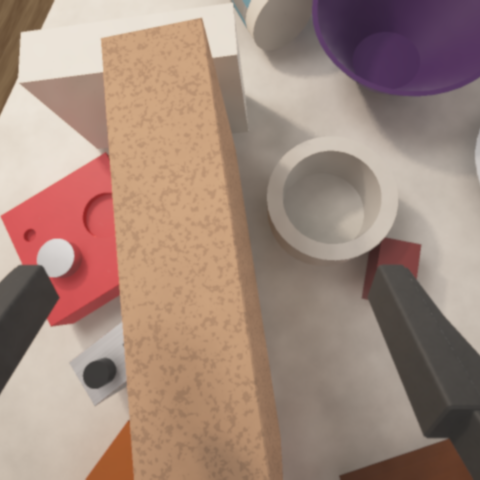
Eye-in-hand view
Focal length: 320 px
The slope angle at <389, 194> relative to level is 0 deg.
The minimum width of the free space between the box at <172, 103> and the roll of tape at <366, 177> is 2 centimetres.
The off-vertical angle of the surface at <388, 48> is 90 deg.
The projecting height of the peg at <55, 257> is 1 centimetre.
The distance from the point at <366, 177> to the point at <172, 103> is 17 centimetres.
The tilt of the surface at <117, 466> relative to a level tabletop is 0 deg.
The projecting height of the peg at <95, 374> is 1 centimetre.
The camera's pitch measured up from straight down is 12 deg.
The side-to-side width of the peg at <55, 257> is 3 centimetres.
